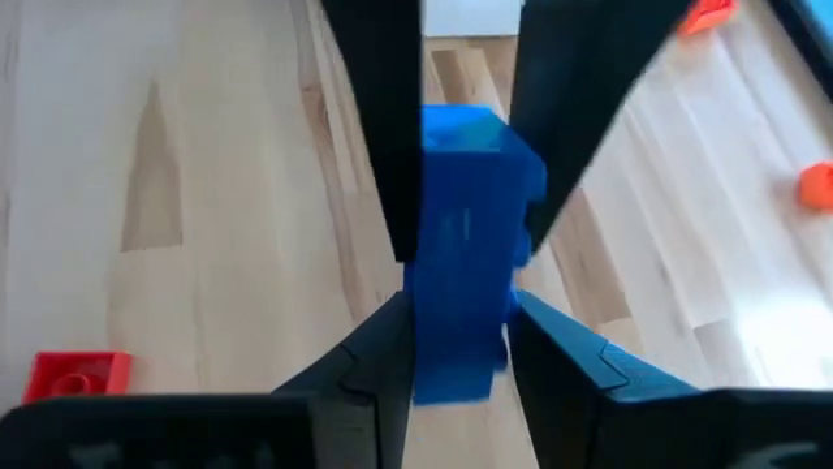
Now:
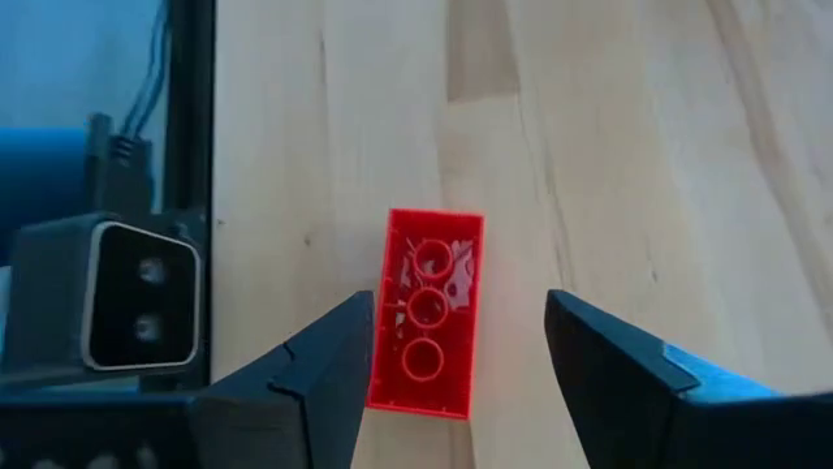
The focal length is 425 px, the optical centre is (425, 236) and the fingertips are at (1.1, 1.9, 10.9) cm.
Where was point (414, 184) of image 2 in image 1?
[78, 317]
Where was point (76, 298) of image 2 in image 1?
out of view
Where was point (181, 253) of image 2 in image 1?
out of view
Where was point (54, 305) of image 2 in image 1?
out of view
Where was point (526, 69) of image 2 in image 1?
[190, 227]
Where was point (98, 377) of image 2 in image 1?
out of view
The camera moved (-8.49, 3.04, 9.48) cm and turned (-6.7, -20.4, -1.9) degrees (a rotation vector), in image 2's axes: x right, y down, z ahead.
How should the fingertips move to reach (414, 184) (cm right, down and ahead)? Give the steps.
In image 1: (78, 317)
Lens distortion: small
Corrected for the turn = (78, 317) rotated by (6.7, 20.4, 1.9) degrees = (281, 249)
Disparity in x = 281 - 414 = -133 px
Pixels from centre = 281 - 425 = -144 px
Depth = (focal length × move right - pixels from centre × move ahead) / disparity = (425 × (-8.49) - (-144) × 9.48) / (-133) = (-3608.25 - (-1365.12)) / (-133) = -2243.13 / (-133) = 16.9 cm
Right of the camera = (x - centre x) × depth / focal length = (414 - 425) × 16.9 / 425 = -0.4 cm
Down from the camera = (y - centre y) × depth / focal length = (184 - 236) × 16.9 / 425 = -2.1 cm
Offset = (right, down, depth) - fingertips = (-0.4, -2.1, 16.9) - (1.1, 1.9, 10.9) = (-1.5, -4.0, 6.0) cm
Between the fingers? no
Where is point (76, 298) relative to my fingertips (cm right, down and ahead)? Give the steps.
In image 1: out of view, so can't triangulate
Depth ≈ 11.1 cm
Right of the camera ≈ -9.3 cm
Down from the camera ≈ 1.7 cm
Offset = (right, down, depth) - fingertips = (-9.3, 1.7, 11.1) - (1.1, 1.9, 10.9) = (-10.4, -0.2, 0.2) cm
Between the fingers? no
